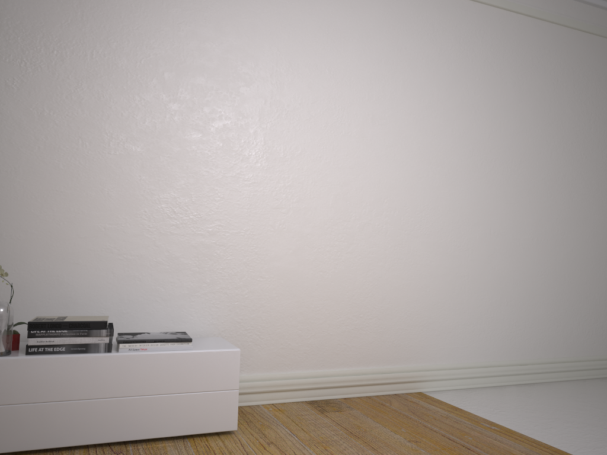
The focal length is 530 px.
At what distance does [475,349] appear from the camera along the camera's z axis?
3846 mm

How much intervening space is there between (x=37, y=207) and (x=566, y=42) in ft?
13.6

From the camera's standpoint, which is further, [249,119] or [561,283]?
[561,283]

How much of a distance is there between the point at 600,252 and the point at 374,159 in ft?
7.33

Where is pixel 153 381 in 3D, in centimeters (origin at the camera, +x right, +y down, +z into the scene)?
(-80, 72, 246)

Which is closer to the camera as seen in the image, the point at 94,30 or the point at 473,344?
the point at 94,30

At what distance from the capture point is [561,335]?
4.19m

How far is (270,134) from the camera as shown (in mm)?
3312

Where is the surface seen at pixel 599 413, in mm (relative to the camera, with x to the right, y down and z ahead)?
(1712, 1153, 3268)

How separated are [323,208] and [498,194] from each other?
146 cm

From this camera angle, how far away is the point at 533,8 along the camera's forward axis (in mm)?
4228

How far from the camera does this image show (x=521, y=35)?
419cm

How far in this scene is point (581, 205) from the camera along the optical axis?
4.35 m

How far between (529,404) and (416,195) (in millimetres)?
1571

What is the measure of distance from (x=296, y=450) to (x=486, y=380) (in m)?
1.95

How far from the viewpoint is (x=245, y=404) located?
10.3 feet

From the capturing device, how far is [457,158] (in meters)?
3.88

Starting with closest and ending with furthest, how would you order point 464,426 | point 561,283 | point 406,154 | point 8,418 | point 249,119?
point 8,418
point 464,426
point 249,119
point 406,154
point 561,283

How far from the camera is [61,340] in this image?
2348 mm

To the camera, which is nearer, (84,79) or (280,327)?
(84,79)

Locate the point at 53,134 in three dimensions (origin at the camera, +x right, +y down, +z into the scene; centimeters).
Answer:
(-146, -50, 282)

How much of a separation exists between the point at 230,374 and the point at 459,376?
186 cm

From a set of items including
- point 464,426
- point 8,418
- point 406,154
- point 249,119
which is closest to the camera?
point 8,418
